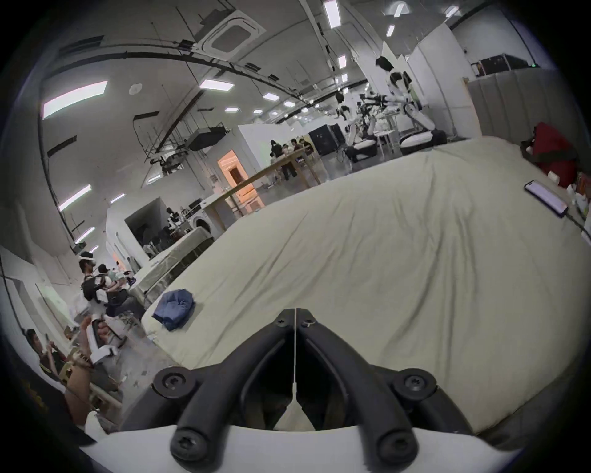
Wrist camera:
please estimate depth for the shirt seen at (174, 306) Its depth is about 45.5 centimetres.
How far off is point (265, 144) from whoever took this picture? Close to 710.2 centimetres.
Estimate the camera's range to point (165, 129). Roughly 477.0 centimetres from the viewpoint.
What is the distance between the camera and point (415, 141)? 168.2 centimetres or so.
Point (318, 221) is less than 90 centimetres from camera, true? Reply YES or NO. YES
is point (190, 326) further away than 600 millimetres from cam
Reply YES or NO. NO
